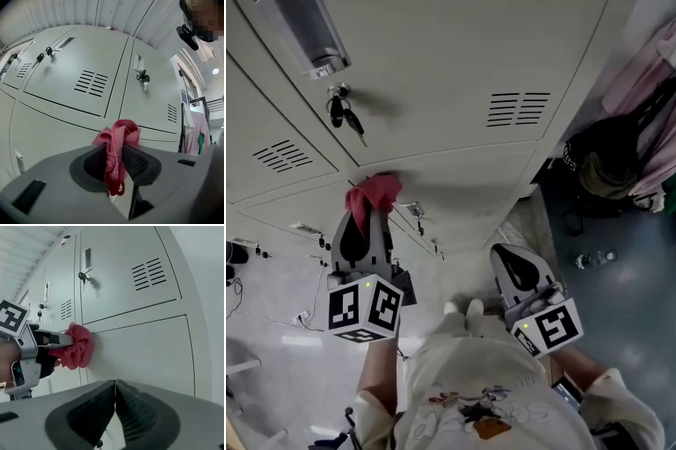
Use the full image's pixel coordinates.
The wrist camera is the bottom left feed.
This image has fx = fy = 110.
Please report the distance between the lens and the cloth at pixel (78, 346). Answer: 27.2 cm, roughly.
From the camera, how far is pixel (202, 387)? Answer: Maybe 15.5 cm.
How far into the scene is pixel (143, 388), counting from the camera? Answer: The camera is 9.1 cm from pixel (143, 388).
